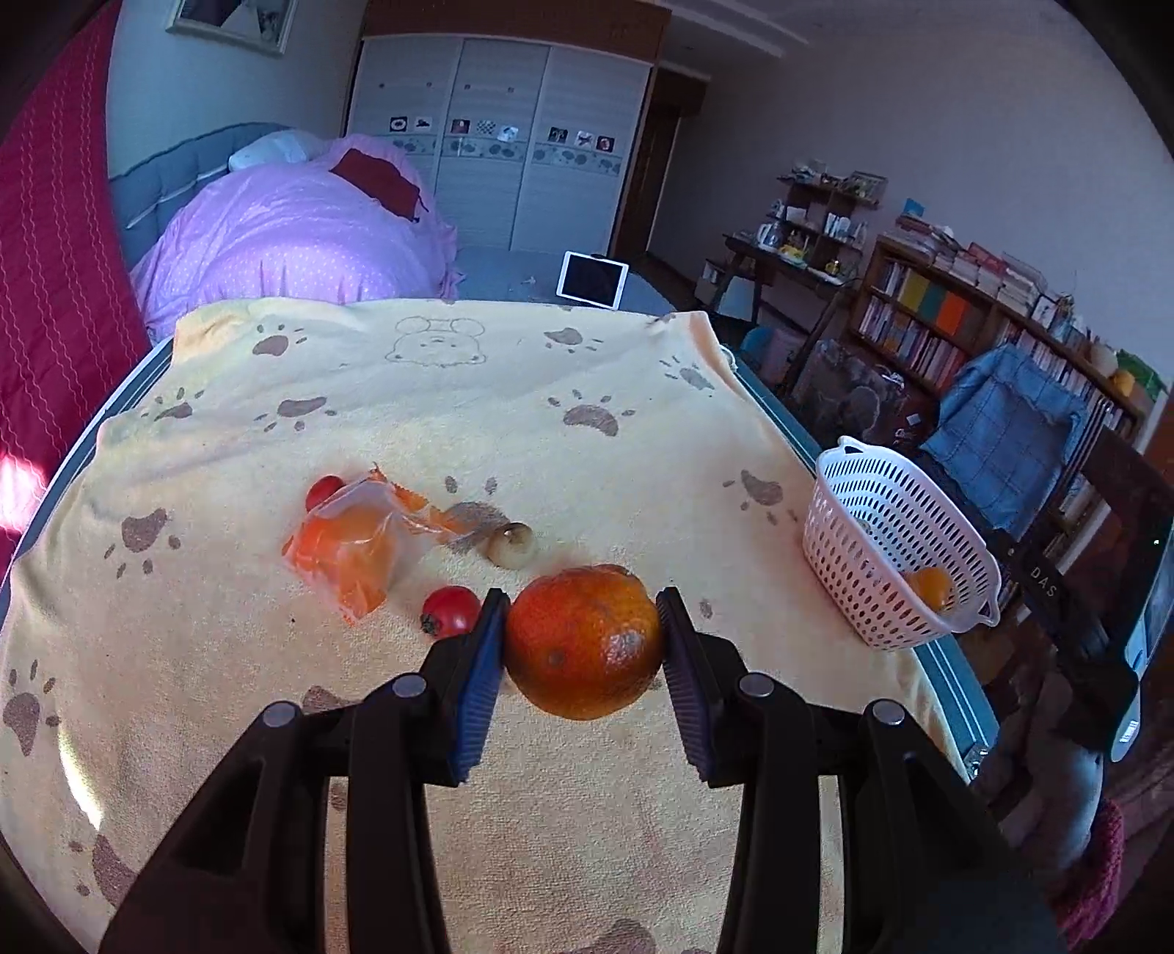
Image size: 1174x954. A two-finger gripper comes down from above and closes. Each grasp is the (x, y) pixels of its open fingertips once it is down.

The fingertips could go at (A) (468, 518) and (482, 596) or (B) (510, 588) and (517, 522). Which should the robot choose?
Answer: B

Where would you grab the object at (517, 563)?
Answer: [[508, 517], [517, 594]]

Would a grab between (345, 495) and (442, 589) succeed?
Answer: Yes

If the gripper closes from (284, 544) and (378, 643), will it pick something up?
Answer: Yes

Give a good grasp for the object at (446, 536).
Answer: [[288, 534], [397, 633]]

